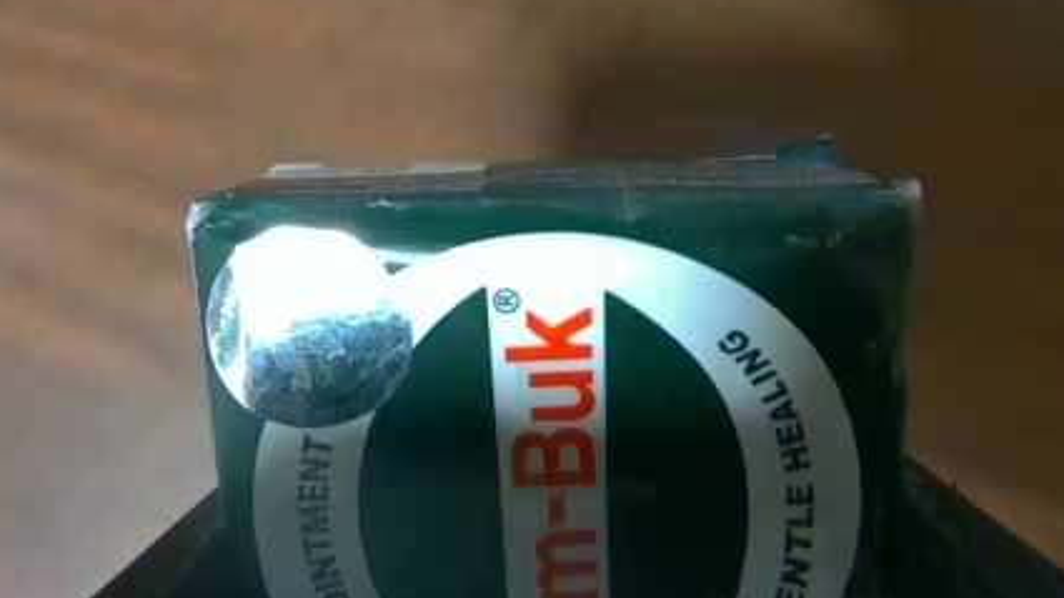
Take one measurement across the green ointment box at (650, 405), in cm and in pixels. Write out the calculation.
Actual size ≈ 5.9 cm
Endpoints: (211, 405), (902, 405)
Size in pixels = 902 − 211 = 691 px
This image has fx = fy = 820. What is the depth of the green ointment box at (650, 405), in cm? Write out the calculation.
Distance = focal length × actual size ÷ size in pixels = 820 × 5.9 ÷ 691 = 7.0 cm
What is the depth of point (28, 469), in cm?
16.5
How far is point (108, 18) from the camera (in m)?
0.179
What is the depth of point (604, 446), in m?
0.069
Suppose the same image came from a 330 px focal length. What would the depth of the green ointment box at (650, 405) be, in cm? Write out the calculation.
Distance = focal length × actual size ÷ size in pixels = 330 × 5.9 ÷ 691 = 2.8 cm
